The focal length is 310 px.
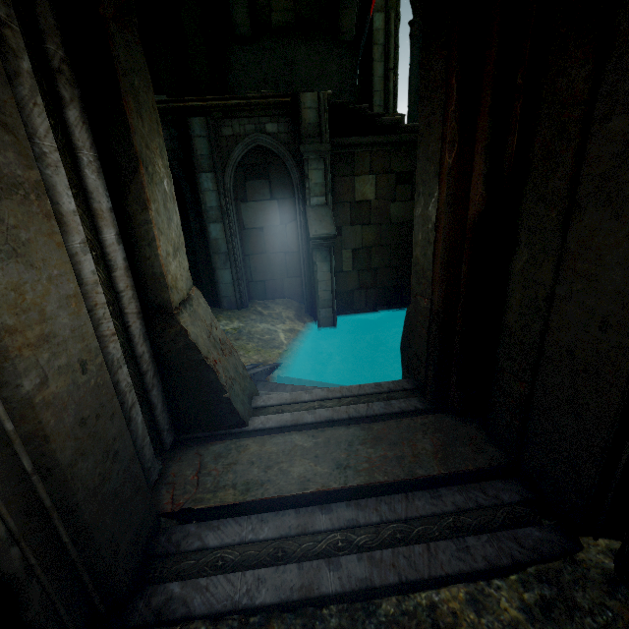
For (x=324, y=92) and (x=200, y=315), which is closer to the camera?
(x=200, y=315)

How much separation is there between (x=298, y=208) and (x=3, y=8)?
769cm

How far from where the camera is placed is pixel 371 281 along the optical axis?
9.97m

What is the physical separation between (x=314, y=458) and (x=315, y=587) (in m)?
0.84

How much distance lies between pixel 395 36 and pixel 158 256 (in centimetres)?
1178

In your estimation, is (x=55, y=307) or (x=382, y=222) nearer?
(x=55, y=307)

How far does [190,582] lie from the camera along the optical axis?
1.68m

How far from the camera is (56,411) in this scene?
4.14 feet

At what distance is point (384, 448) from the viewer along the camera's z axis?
7.98 ft

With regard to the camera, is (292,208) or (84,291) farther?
(292,208)

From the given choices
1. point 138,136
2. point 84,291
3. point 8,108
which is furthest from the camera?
point 138,136

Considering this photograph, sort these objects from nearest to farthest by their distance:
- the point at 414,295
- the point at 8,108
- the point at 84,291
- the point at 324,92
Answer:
1. the point at 8,108
2. the point at 84,291
3. the point at 414,295
4. the point at 324,92

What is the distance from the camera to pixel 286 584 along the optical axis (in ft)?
5.39

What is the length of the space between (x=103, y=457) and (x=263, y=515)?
1.03m

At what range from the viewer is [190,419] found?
2.71 m

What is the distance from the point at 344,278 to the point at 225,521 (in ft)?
27.4

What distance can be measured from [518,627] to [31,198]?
2.87 m

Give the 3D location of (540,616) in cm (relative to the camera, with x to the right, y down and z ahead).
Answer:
(109, 146, 152)

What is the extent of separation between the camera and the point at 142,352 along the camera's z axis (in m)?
2.30

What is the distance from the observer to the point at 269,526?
1.94 m

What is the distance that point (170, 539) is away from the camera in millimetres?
1903

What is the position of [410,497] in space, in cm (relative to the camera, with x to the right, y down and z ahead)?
(63, 120, 205)

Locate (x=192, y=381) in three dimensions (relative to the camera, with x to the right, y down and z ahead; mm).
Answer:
(-1008, 555, 2592)
